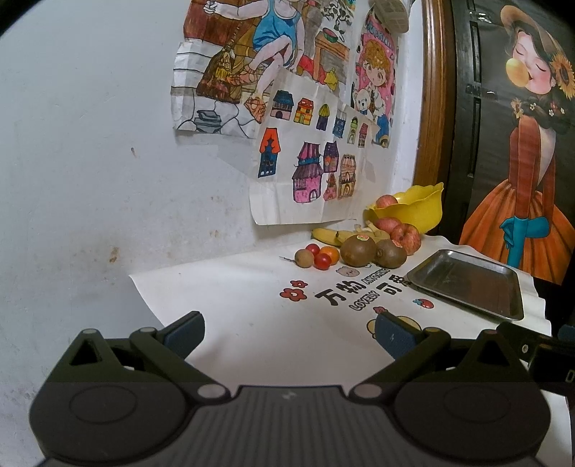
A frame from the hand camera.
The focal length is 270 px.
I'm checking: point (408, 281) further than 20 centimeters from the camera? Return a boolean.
True
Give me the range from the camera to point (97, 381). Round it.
5 centimeters.
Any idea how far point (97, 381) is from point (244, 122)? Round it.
36 centimeters.
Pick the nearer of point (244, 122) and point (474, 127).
Point (244, 122).
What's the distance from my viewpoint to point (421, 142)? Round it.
70 centimeters.
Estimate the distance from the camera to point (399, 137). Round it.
74 centimeters.
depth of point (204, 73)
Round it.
26 centimeters.
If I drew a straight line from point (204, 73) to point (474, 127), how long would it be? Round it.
96 centimeters.
